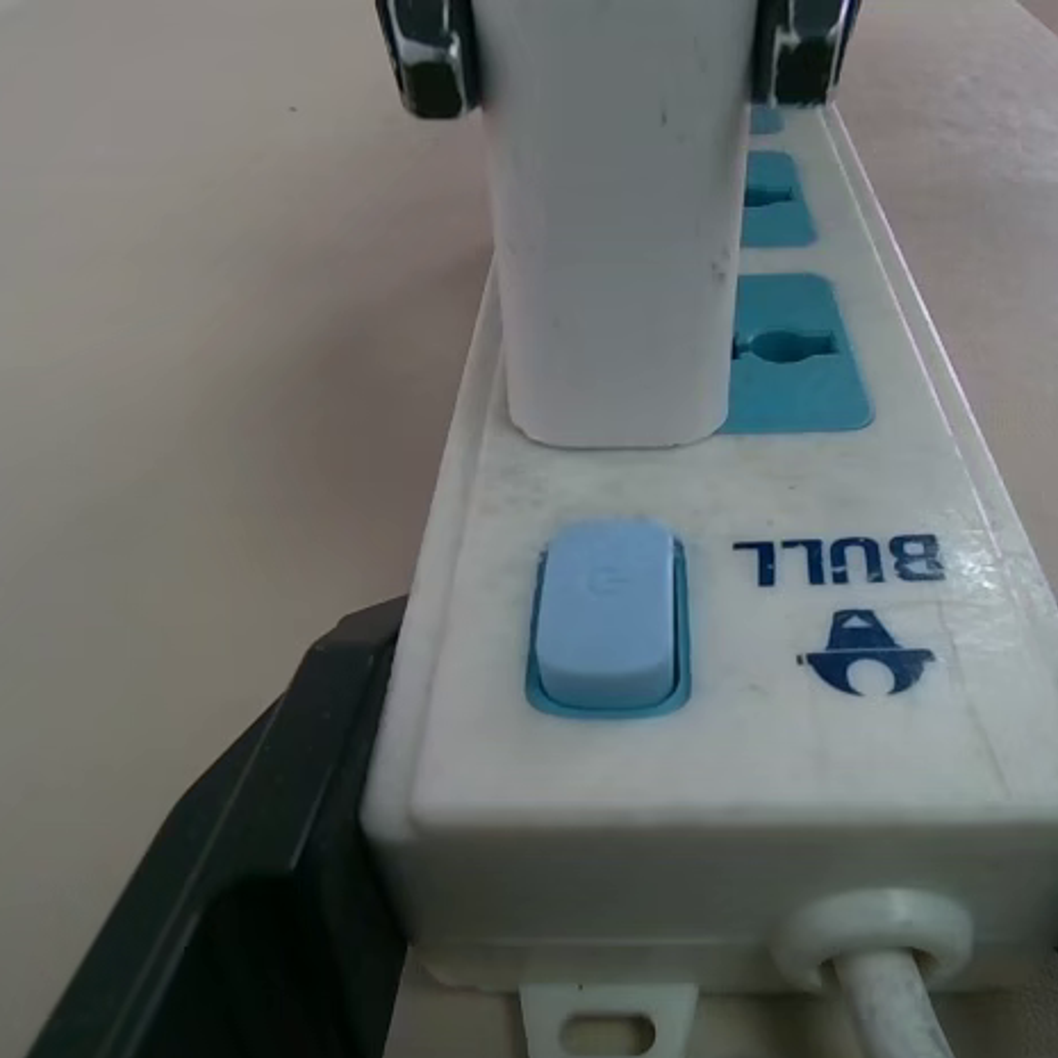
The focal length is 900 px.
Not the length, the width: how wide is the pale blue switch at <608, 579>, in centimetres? Roughly 1.1 centimetres.
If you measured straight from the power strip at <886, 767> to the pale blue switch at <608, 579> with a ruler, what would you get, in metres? Roughly 0.026 metres.
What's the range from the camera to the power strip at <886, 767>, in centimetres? Roughly 6.6 centimetres.
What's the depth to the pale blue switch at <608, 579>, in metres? Roughly 0.075 metres.
